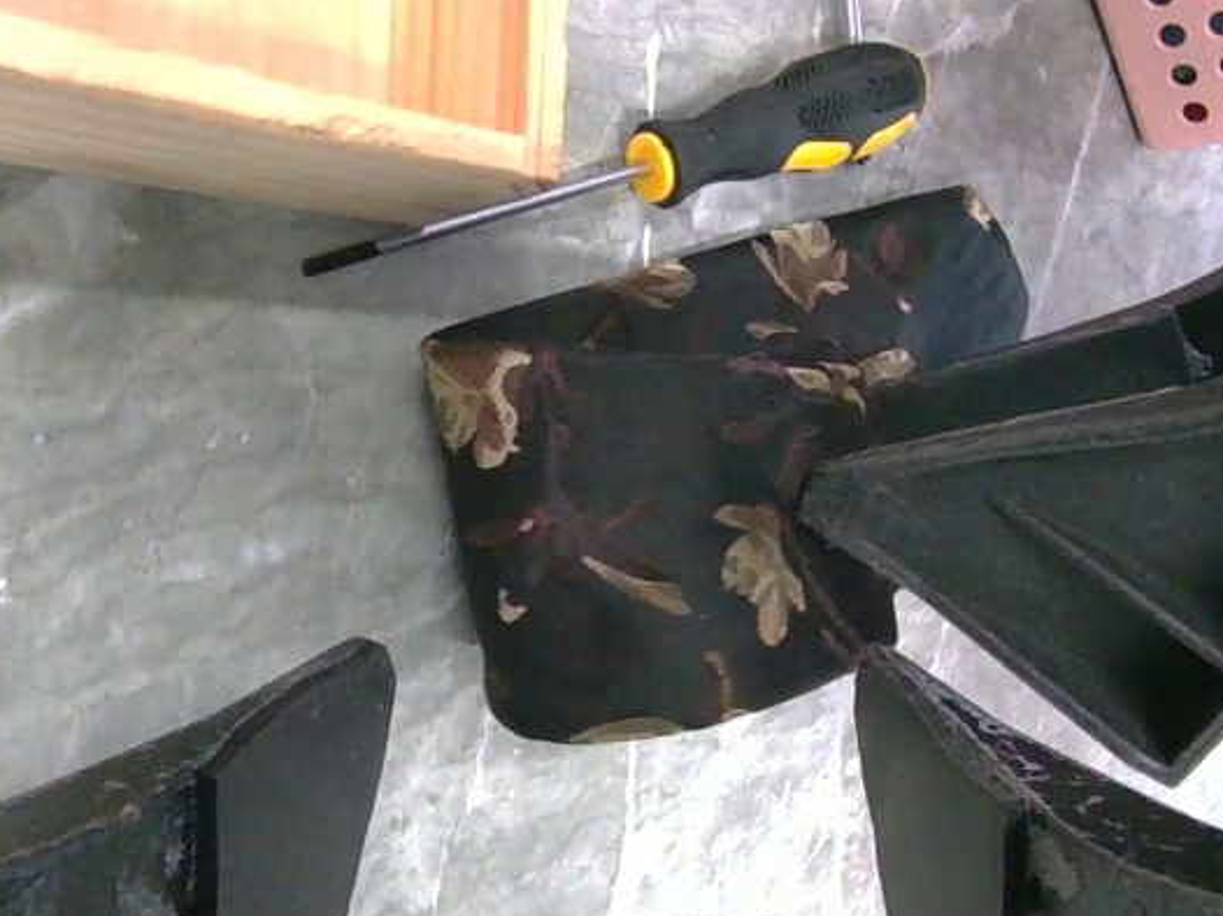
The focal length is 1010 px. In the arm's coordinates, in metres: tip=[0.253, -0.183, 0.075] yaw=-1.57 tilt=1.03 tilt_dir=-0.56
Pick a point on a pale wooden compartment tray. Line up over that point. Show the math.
Pale wooden compartment tray: at (275, 124)
Where the gripper would land: (478, 627)
Offset right in the picture ~ -0.045 m
Offset up in the picture ~ 0.071 m
Picture right, in the arm's axes = (cos(yaw), sin(yaw)) = (cos(-1.57), sin(-1.57)) = (0.001, -1.000)
Picture up, in the arm's axes = (-sin(yaw), cos(yaw)) = (1.000, 0.001)
Move = offset right * picture right + offset up * picture up = -0.045 * (0.001, -1.000) + 0.071 * (1.000, 0.001) = (0.071, 0.045) m
Goal = tip + move = (0.253, -0.183) + (0.071, 0.045) = (0.324, -0.138) m
Distance to move = sqrt(0.071**2 + 0.045**2) = 0.084 m
Lined up before the move (within 0.02 m)? 0.084 >= 0.02, so no
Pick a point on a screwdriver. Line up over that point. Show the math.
Screwdriver: at (831, 112)
Where the gripper would land: (478, 627)
Offset right in the picture ~ 0.088 m
Offset up in the picture ~ 0.109 m
Picture right, in the arm's axes = (cos(yaw), sin(yaw)) = (cos(-1.57), sin(-1.57)) = (0.001, -1.000)
Picture up, in the arm's axes = (-sin(yaw), cos(yaw)) = (1.000, 0.001)
Move = offset right * picture right + offset up * picture up = 0.088 * (0.001, -1.000) + 0.109 * (1.000, 0.001) = (0.109, -0.088) m
Goal = tip + move = (0.253, -0.183) + (0.109, -0.088) = (0.362, -0.271) m
Distance to move = sqrt(0.109**2 + (-0.088)**2) = 0.140 m
Lined up before the move (within 0.02 m)? 0.140 >= 0.02, so no
